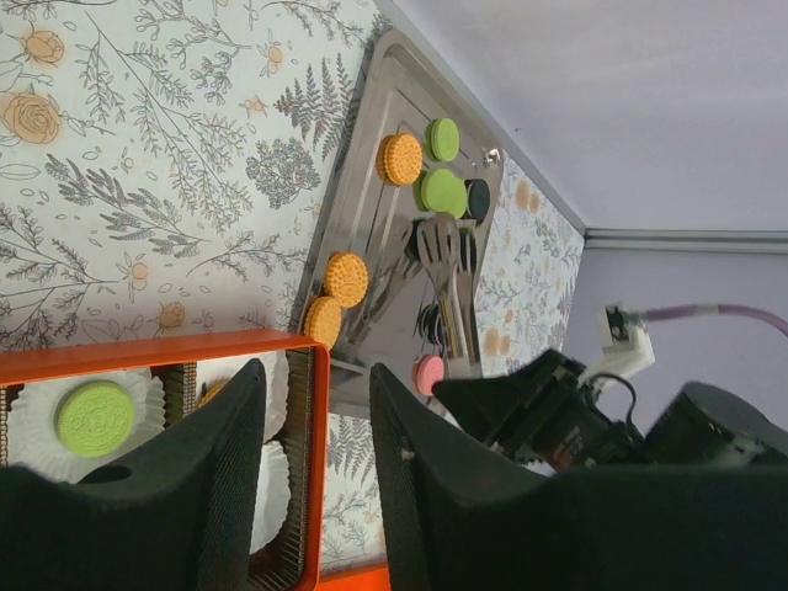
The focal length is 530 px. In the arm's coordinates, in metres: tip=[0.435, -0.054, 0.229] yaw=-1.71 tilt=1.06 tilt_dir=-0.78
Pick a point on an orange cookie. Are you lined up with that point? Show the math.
Orange cookie: pixel (325, 310)
Where the gripper would land, going straight down: (44, 307)
Error right in the image ≈ 0.206 m
Error up in the image ≈ -0.017 m
Image right, in the arm's axes = (cos(yaw), sin(yaw)) = (cos(-1.71), sin(-1.71)) = (-0.139, -0.990)
Image up, in the arm's axes = (-sin(yaw), cos(yaw)) = (0.990, -0.139)
Move = error right × image right + error up × image up = 0.206 × (-0.139, -0.990) + (-0.017) × (0.990, -0.139) = (-0.045, -0.202) m
New position = tip + move = (0.435, -0.054) + (-0.045, -0.202) = (0.390, -0.256) m
Length of the move = √((-0.045)² + (-0.202)²) = 0.207 m
Lined up (within 0.02 m)? 0.207 ≥ 0.02, so no
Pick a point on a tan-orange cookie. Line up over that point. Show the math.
Tan-orange cookie: pixel (347, 270)
Where the gripper would land, going straight down: (44, 307)
Error right in the image ≈ 0.242 m
Error up in the image ≈ 0.015 m
Image right, in the arm's axes = (cos(yaw), sin(yaw)) = (cos(-1.71), sin(-1.71)) = (-0.139, -0.990)
Image up, in the arm's axes = (-sin(yaw), cos(yaw)) = (0.990, -0.139)
Move = error right × image right + error up × image up = 0.242 × (-0.139, -0.990) + 0.015 × (0.990, -0.139) = (-0.019, -0.242) m
New position = tip + move = (0.435, -0.054) + (-0.019, -0.242) = (0.416, -0.296) m
Length of the move = √((-0.019)² + (-0.242)²) = 0.243 m
Lined up before the move (within 0.02 m)? 0.243 ≥ 0.02, so no
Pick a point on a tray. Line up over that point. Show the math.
Tray: pixel (372, 212)
Where the gripper would land, going straight down: (44, 307)
Error right in the image ≈ 0.287 m
Error up in the image ≈ 0.068 m
Image right, in the arm's axes = (cos(yaw), sin(yaw)) = (cos(-1.71), sin(-1.71)) = (-0.139, -0.990)
Image up, in the arm's axes = (-sin(yaw), cos(yaw)) = (0.990, -0.139)
Move = error right × image right + error up × image up = 0.287 × (-0.139, -0.990) + 0.068 × (0.990, -0.139) = (0.027, -0.294) m
New position = tip + move = (0.435, -0.054) + (0.027, -0.294) = (0.462, -0.348) m
Length of the move = √(0.027² + (-0.294)²) = 0.295 m
Lined up before the move (within 0.02 m)? 0.295 ≥ 0.02, so no
